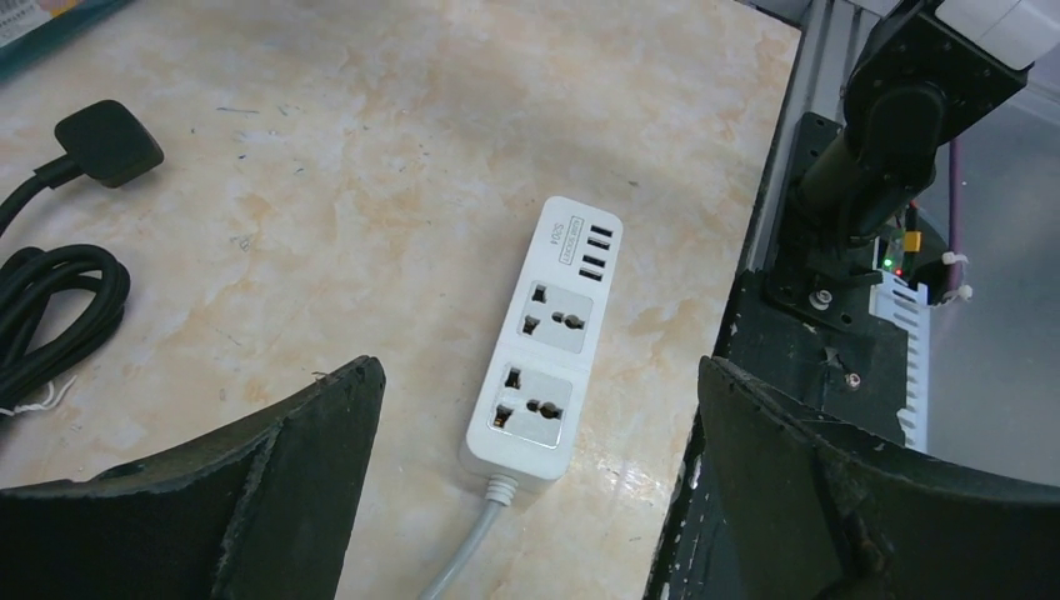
[request] If a robot asked for the item further right, in the camera's view, chose wrongly, which did it take, the white power strip seen at (516, 446) or the black plug seen at (111, 149)?
[reply] the black plug
[request] Counting sideways only, which of the white power strip seen at (516, 446) or the black plug seen at (111, 149) sits farther from the right side of the frame?
[reply] the black plug
